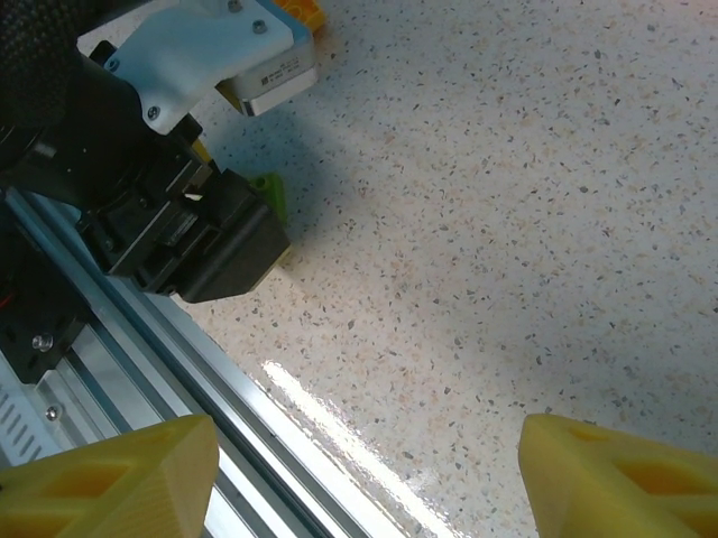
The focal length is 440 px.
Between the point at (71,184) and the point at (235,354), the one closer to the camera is the point at (71,184).
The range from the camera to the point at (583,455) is 70 mm.
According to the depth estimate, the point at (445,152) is 244 mm from the camera.
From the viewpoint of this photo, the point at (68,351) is 314 mm away.
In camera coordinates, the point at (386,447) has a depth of 222 mm.
